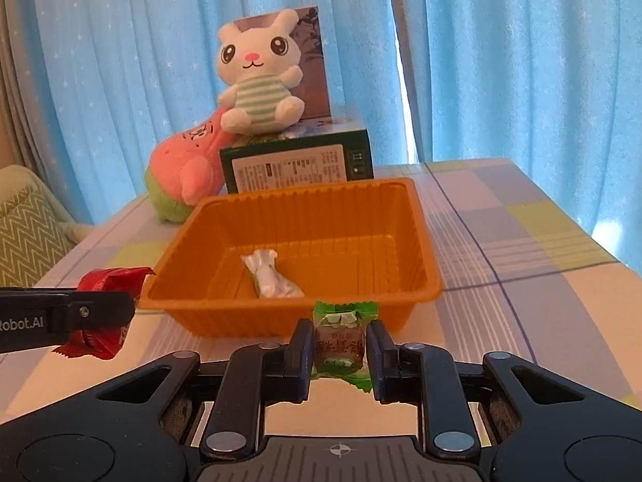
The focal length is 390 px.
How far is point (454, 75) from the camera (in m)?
0.746
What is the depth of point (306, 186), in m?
0.483
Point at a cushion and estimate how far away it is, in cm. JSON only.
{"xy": [18, 241], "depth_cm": 90.6}
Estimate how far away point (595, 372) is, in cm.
25.7
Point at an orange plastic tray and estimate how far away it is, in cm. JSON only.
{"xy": [353, 241], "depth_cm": 48.6}
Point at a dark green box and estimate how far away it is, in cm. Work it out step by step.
Position in the image: (318, 149)
Opposite edges: (221, 162), (369, 144)
Size in pixels = √((369 − 221)² + (162 − 144)²) = 149 px
Real size ≈ 20.4 cm
Depth = focal length × real size / size in pixels = 390 × 20.4 / 149 = 53.4 cm
